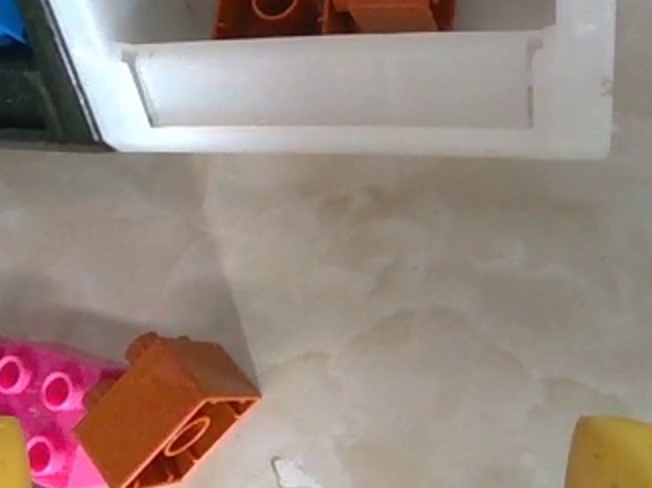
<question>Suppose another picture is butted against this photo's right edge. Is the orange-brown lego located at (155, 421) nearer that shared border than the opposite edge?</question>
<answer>No.</answer>
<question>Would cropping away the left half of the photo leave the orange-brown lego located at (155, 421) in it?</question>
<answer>No.</answer>
